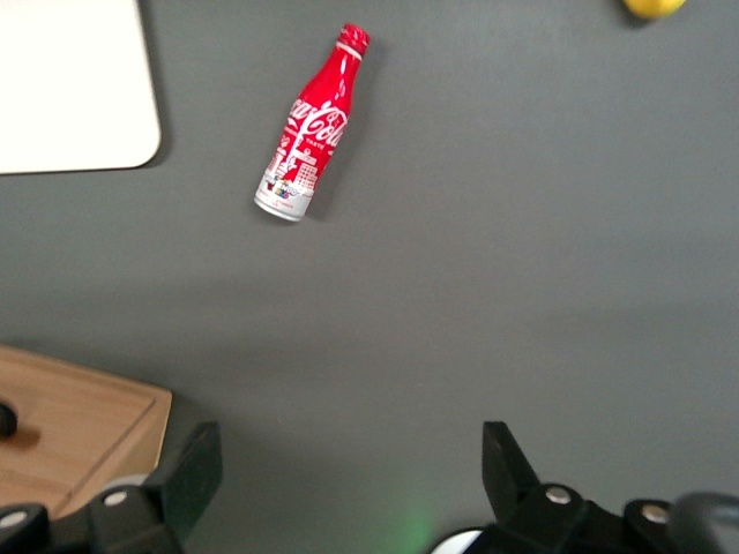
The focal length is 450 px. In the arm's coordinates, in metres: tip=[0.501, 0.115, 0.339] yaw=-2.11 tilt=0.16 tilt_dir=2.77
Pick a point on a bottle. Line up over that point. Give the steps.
Bottle: at (319, 112)
Spot straight below the gripper: (357, 238)
Error right in the image ~ -0.030 m
Error up in the image ~ 0.126 m
Image right, in the arm's axes = (cos(yaw), sin(yaw)) = (cos(-2.11), sin(-2.11)) = (-0.513, -0.858)
Image up, in the arm's axes = (-sin(yaw), cos(yaw)) = (0.858, -0.513)
Move = error right * image right + error up * image up = -0.030 * (-0.513, -0.858) + 0.126 * (0.858, -0.513) = (0.123, -0.039) m
Goal = tip + move = (0.501, 0.115) + (0.123, -0.039) = (0.624, 0.076) m
Length of the move = sqrt(0.123**2 + (-0.039)**2) = 0.129 m
Lined up before moving (within 0.02 m)? 0.129 >= 0.02, so no
